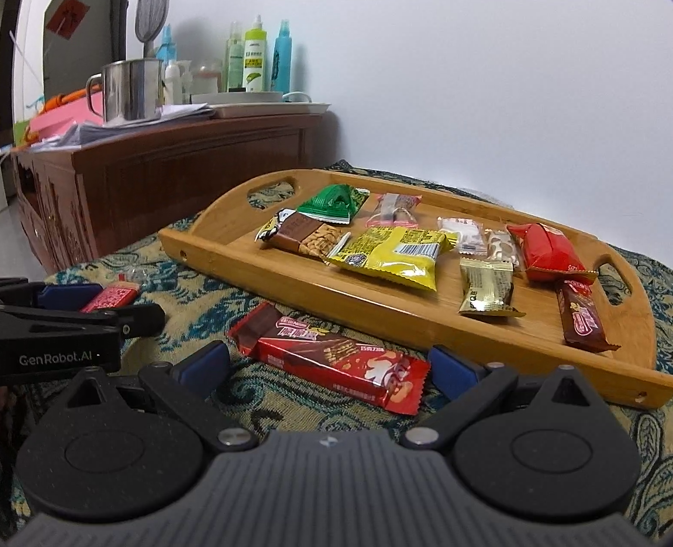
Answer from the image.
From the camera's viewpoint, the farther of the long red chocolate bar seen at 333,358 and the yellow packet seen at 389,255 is the yellow packet.
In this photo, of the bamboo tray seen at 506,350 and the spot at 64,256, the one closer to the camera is the bamboo tray seen at 506,350.
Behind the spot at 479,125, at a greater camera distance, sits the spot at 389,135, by 0.10 metres.
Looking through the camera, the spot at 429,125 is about 0.55 metres away.
